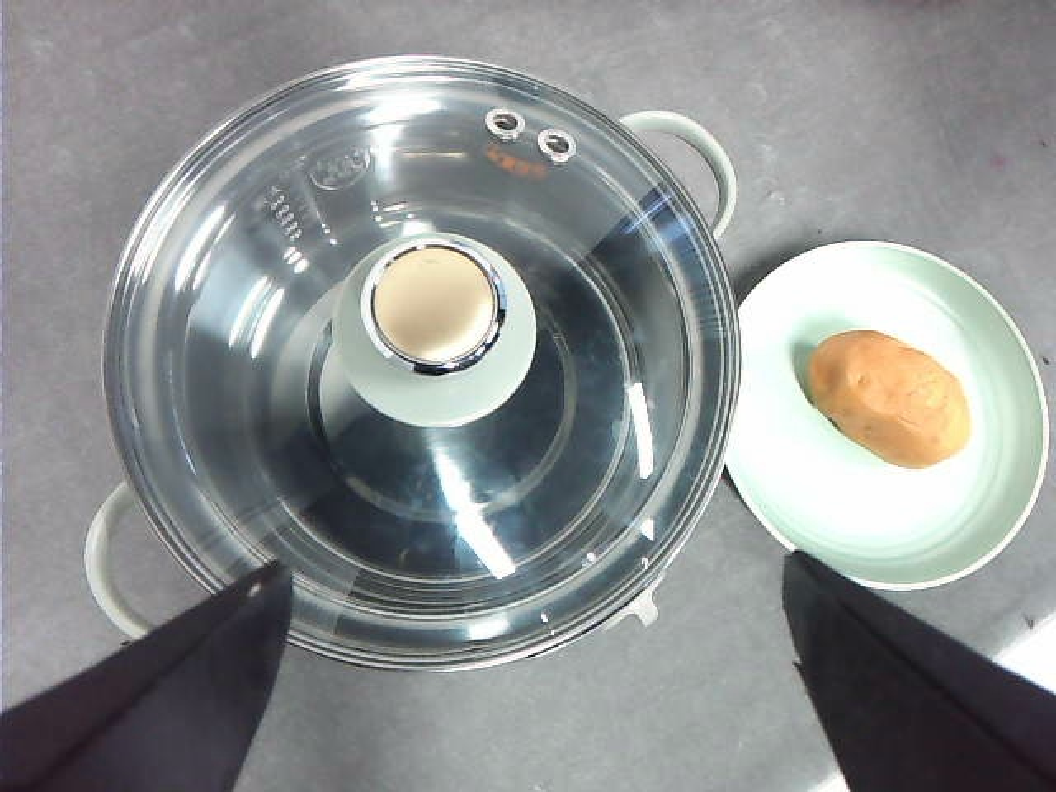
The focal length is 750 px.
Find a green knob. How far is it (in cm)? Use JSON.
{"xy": [431, 327], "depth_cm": 23.7}
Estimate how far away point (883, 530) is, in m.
0.447
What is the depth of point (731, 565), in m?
0.435
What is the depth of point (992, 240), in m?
0.495
